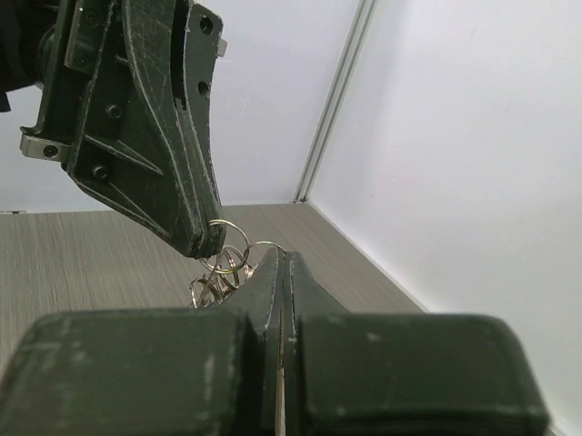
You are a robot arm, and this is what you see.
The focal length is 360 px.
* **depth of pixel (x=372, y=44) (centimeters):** 79.4
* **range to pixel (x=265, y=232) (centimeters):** 76.4
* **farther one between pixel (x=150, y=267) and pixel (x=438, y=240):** pixel (x=438, y=240)
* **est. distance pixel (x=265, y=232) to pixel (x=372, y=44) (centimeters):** 48.5
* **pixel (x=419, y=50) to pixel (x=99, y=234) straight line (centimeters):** 69.2
